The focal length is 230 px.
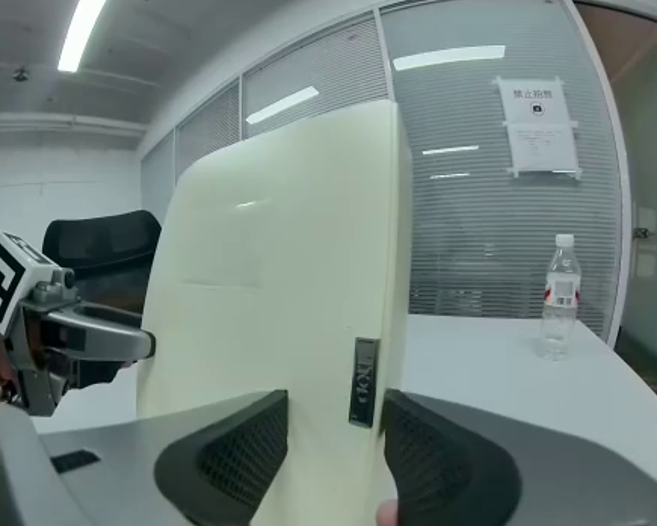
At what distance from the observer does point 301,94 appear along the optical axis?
128.3 centimetres

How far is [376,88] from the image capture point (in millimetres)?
1062

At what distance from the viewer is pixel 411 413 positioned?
0.067 meters

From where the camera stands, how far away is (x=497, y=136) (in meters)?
0.825

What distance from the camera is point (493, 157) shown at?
2.795ft

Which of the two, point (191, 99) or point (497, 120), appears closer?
point (497, 120)

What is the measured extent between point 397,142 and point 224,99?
7.233 ft

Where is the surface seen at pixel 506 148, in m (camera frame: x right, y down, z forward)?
(0.782, -0.529, 0.815)

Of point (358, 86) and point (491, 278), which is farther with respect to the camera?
point (358, 86)

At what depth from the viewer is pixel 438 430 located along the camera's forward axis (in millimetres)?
53

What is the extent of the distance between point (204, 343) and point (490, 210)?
3.751 ft

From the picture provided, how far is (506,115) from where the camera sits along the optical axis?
2.566 feet

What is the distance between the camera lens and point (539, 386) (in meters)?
0.240

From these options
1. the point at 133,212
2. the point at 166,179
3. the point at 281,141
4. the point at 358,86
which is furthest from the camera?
the point at 166,179

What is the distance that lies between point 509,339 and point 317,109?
1439mm

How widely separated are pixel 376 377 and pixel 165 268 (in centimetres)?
16.2

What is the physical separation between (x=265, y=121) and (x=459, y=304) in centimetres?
164.9

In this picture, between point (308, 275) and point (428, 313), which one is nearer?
point (308, 275)

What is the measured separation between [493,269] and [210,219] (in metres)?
1.133

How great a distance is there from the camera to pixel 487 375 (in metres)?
0.303

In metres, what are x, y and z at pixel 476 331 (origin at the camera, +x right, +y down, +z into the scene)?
(0.349, 0.157, 0.463)

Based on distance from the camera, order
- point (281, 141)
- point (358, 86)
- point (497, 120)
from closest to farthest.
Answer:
point (281, 141)
point (497, 120)
point (358, 86)

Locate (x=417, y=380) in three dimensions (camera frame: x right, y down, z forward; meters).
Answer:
(0.145, 0.189, 0.327)
